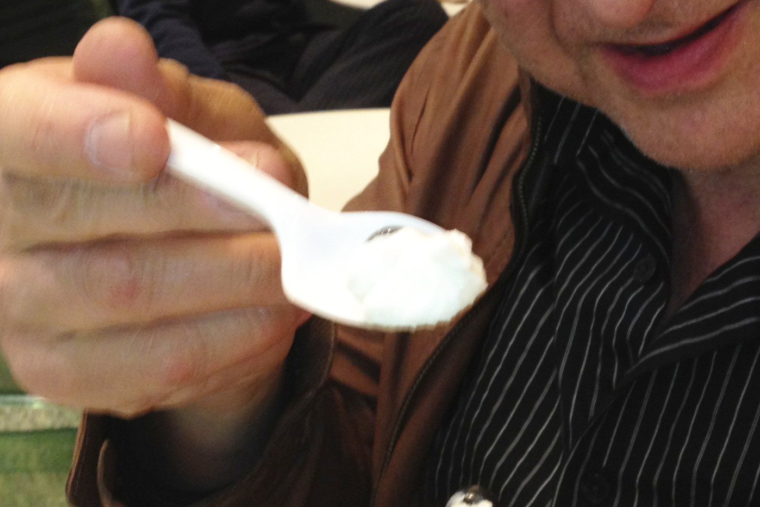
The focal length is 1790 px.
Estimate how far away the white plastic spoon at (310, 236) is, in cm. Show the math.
Opposite edges: (166, 164), (484, 287)
Actual size across the line of sight ~ 8.1 cm
Size in pixels = sqrt((484 - 166)**2 + (287 - 164)**2) = 341 px
Depth = focal length * actual size / size in pixels = 1790 * 8.1 / 341 = 42.5 cm
